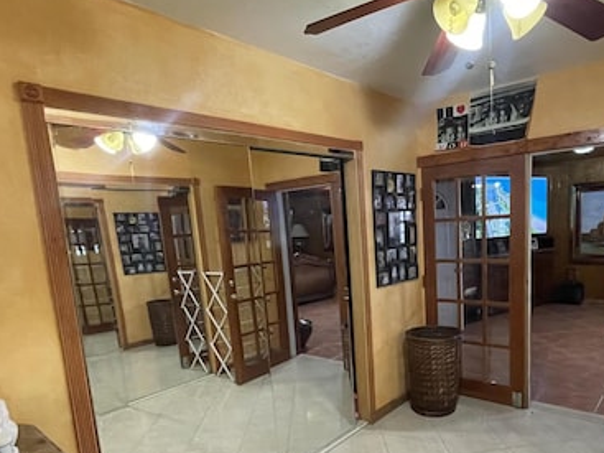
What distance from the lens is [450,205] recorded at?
11.0 ft

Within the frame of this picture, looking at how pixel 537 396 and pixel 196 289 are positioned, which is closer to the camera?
pixel 196 289

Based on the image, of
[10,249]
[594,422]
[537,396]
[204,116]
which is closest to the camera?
[10,249]

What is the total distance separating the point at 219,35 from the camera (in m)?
2.26

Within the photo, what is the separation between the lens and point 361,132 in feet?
9.86

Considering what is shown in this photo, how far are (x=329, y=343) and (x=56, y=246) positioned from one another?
352 cm

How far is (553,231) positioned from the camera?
659 cm

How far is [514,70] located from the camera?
2.77 m

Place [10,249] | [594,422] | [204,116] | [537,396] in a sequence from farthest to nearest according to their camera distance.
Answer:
1. [537,396]
2. [594,422]
3. [204,116]
4. [10,249]

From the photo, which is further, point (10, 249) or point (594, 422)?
point (594, 422)

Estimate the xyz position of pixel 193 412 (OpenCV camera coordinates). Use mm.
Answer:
(-644, 1149, 2575)

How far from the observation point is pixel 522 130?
290cm

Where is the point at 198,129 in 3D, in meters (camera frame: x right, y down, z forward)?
(-0.46, -0.43, 2.20)

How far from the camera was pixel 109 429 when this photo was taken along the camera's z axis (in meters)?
1.97

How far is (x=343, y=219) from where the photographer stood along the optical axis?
309 centimetres

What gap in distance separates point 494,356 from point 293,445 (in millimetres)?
1748

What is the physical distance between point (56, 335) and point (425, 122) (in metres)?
2.87

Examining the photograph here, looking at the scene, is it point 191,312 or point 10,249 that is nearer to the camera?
point 10,249

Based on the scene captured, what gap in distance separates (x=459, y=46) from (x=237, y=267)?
177 cm

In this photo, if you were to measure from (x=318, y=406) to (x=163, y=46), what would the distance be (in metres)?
2.47

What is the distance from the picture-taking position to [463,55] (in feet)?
8.07

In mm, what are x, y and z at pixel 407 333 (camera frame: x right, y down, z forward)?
(849, 856, 3203)

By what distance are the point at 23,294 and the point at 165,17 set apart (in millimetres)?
1262
